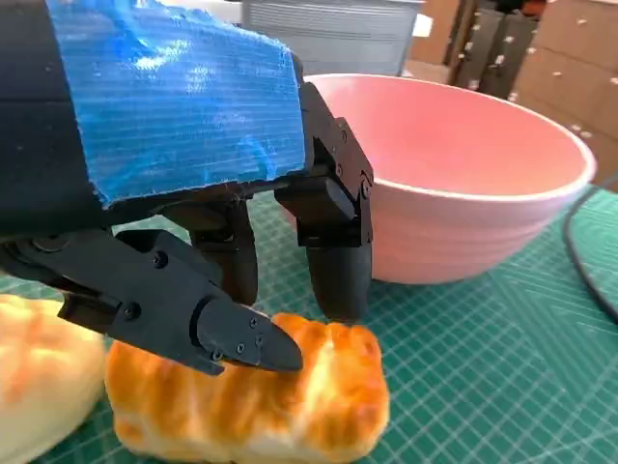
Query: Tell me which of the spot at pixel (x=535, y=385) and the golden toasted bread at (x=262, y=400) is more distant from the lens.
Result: The spot at pixel (x=535, y=385).
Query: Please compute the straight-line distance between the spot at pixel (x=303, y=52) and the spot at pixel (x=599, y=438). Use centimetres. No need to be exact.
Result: Approximately 103 cm.
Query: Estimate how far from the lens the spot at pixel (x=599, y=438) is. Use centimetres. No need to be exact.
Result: Approximately 17 cm.
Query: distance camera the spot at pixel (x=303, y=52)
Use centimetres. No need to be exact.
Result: Approximately 101 cm.
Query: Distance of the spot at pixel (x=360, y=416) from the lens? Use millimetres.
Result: Approximately 131 mm.
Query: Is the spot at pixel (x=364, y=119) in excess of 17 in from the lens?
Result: No.
